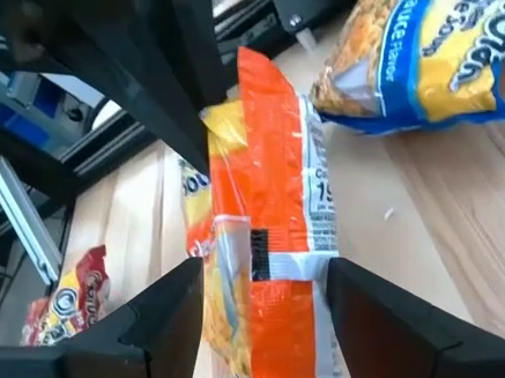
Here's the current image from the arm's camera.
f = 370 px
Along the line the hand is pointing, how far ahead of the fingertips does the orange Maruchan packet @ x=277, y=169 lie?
1.2 cm

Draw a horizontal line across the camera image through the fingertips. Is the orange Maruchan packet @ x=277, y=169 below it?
No

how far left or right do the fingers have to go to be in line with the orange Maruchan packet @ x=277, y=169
Right by 0.2 cm

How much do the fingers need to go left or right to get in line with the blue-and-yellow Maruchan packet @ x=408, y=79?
Right by 7.1 cm

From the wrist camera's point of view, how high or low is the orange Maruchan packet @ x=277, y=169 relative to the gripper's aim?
Up by 2.8 cm

